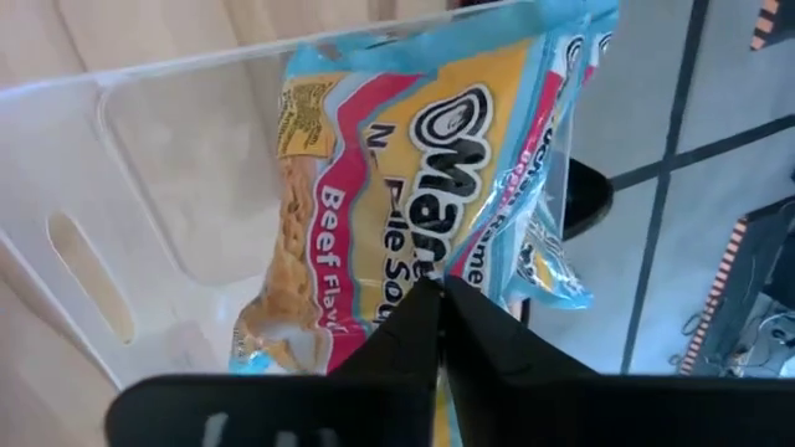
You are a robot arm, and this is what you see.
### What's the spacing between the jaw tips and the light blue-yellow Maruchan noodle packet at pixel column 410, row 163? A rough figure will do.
Distance from the claw tips to the light blue-yellow Maruchan noodle packet at pixel column 410, row 163 is estimated at 4 cm.

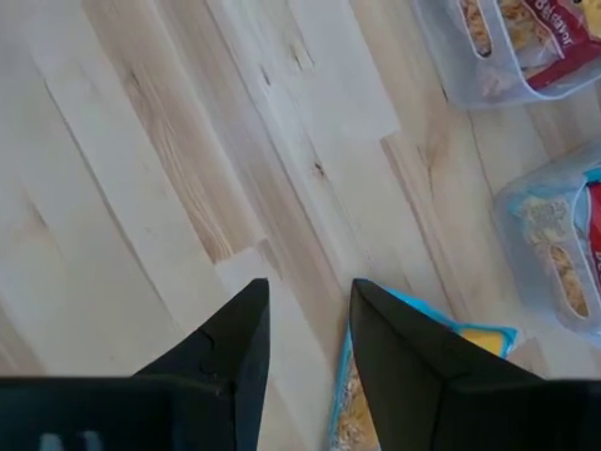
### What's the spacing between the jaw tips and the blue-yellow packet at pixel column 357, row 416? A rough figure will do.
Distance from the claw tips to the blue-yellow packet at pixel column 357, row 416 is estimated at 24 cm.

